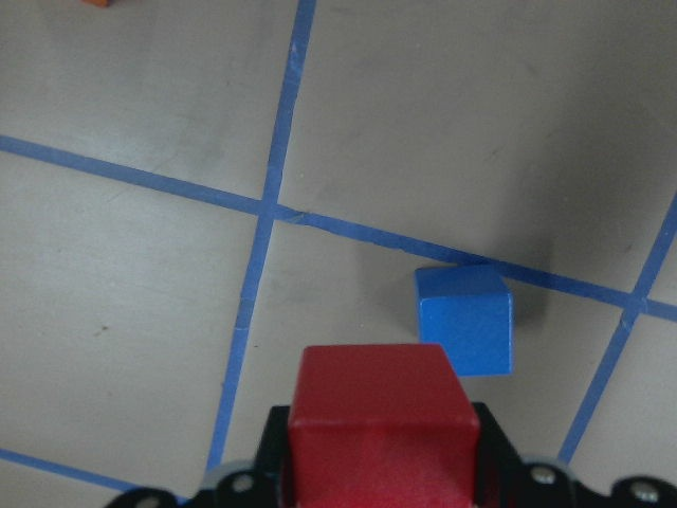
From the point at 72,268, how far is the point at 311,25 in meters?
0.22

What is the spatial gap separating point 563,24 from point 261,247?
21.6cm

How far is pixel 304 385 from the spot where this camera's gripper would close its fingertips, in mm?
34

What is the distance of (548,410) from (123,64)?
34.8 cm

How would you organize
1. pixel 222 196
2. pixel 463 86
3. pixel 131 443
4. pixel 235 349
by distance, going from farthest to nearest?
pixel 131 443, pixel 235 349, pixel 222 196, pixel 463 86

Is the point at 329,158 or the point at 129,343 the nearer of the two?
the point at 329,158

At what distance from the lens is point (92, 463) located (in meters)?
0.37

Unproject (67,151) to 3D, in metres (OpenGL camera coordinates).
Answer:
(-0.173, 0.062, -0.304)

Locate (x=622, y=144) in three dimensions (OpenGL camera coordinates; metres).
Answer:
(0.159, 0.061, -0.280)

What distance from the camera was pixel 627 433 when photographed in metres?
0.33

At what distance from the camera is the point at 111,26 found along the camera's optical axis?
28.2cm

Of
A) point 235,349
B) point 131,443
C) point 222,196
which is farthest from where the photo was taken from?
point 131,443

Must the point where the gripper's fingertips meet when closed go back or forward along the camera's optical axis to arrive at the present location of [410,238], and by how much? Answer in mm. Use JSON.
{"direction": "forward", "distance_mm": 145}

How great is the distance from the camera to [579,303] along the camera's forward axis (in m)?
0.31

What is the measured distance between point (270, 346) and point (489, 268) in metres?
0.15

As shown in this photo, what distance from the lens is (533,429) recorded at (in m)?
0.34

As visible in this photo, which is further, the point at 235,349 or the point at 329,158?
the point at 235,349

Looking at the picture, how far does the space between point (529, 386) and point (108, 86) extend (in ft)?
1.07

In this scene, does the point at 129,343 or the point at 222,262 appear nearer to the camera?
the point at 222,262

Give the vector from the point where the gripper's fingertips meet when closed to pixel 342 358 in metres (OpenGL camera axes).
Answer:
(-0.012, 0.024, -0.002)

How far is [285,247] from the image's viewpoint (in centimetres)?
31.2

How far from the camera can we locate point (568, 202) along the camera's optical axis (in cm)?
29.2

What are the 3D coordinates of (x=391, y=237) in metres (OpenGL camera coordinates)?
(0.029, 0.008, -0.305)

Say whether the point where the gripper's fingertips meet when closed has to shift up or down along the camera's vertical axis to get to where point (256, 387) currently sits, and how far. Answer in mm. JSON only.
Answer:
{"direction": "down", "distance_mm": 36}

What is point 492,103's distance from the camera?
0.28m

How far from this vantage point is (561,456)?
34.0 cm

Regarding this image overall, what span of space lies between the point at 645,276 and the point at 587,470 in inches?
5.70
